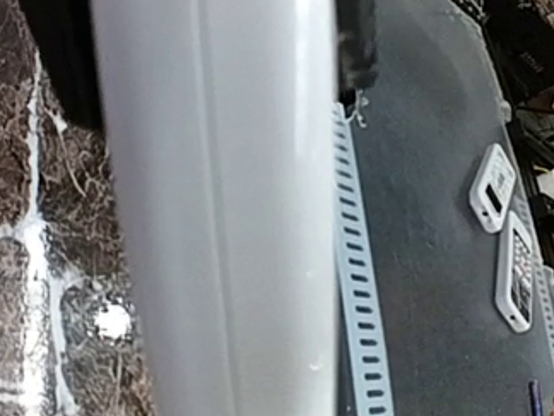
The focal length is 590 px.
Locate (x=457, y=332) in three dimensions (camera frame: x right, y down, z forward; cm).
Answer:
(14.6, 10.1, 45.3)

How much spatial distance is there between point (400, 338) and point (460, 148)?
0.891ft

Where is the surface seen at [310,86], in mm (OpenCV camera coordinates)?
(2, -8, 38)

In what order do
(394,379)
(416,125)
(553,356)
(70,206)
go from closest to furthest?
(70,206), (394,379), (416,125), (553,356)

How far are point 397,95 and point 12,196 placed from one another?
38.4 centimetres

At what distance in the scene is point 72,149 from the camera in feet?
0.862

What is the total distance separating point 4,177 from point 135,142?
0.221 metres

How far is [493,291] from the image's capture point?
1.735ft

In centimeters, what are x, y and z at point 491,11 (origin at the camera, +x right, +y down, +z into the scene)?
(127.5, -114.5, 317.7)

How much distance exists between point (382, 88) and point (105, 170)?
30.6 centimetres

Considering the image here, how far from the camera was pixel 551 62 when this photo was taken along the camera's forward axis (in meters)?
3.395

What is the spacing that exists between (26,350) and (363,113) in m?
0.332

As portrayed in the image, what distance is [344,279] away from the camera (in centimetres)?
37.1

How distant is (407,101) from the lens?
0.538m

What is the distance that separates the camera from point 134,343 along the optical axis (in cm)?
25.1

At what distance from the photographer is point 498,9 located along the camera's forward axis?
3155mm

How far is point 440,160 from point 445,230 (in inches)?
3.14

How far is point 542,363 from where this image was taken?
0.565 metres

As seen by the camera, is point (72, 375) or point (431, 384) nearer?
point (72, 375)

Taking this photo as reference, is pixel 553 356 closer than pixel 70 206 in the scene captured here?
No

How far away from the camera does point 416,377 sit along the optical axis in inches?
15.42

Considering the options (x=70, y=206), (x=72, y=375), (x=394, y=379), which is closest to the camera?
(x=72, y=375)
